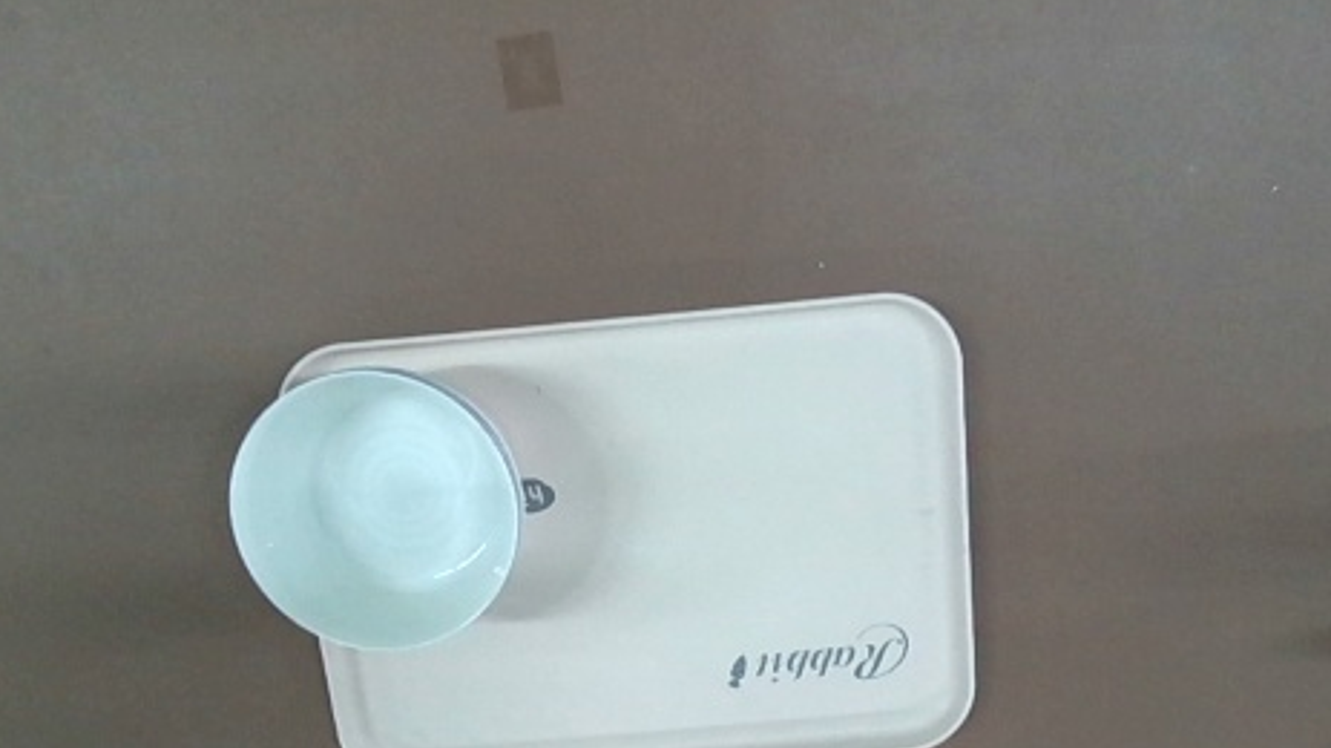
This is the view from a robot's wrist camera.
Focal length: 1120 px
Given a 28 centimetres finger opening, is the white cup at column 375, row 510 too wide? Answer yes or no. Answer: no
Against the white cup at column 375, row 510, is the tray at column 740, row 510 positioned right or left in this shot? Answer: right
